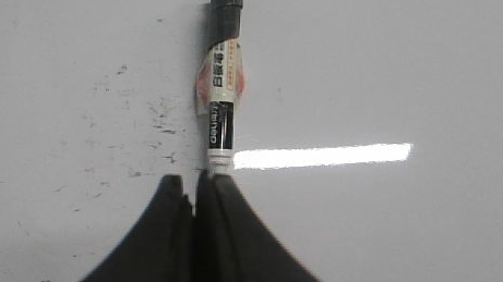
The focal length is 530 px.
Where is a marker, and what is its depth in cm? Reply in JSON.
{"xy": [222, 83], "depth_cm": 31.7}
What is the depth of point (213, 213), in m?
0.107
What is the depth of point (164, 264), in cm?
8.1
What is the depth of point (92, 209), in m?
0.328
